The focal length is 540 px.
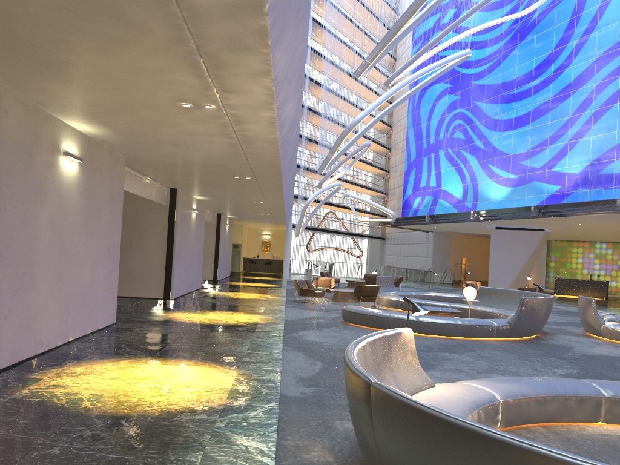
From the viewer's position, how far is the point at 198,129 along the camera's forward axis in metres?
8.11

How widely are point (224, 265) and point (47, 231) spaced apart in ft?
71.4

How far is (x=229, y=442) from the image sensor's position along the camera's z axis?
15.4 ft

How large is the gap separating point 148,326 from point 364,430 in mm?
8666

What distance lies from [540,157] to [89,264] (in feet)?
84.8

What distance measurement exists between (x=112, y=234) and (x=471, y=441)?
955 cm

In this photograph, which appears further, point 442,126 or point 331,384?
point 442,126

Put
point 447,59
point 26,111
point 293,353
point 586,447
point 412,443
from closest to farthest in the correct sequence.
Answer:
point 412,443 < point 586,447 < point 26,111 < point 293,353 < point 447,59

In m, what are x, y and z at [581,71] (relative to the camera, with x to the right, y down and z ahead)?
(13.44, -8.86, 26.56)

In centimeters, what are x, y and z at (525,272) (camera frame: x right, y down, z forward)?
(1367, 135, 3409)

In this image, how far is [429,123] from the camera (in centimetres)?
3970

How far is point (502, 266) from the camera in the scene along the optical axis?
3435 centimetres

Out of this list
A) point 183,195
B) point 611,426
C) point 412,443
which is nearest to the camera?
point 412,443

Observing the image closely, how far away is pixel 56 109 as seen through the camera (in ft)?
24.1

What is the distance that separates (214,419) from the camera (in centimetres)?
529

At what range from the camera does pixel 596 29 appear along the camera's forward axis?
25849 millimetres

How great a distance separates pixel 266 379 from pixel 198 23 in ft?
14.8

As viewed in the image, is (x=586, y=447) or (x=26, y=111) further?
(x=26, y=111)

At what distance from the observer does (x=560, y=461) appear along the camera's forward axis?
6.61 feet

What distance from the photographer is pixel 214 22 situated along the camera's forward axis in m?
4.20

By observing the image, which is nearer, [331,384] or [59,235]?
[331,384]

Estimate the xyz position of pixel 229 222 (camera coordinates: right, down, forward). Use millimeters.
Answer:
(-4599, -1612, 30535)

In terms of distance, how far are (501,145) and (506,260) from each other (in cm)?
739
